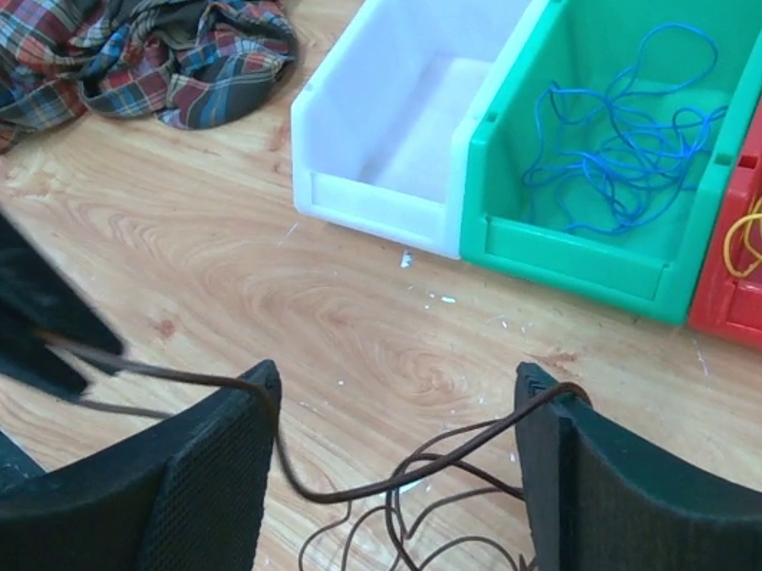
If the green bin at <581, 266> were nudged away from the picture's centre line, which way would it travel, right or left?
right

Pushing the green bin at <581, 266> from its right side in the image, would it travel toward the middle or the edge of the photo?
the middle

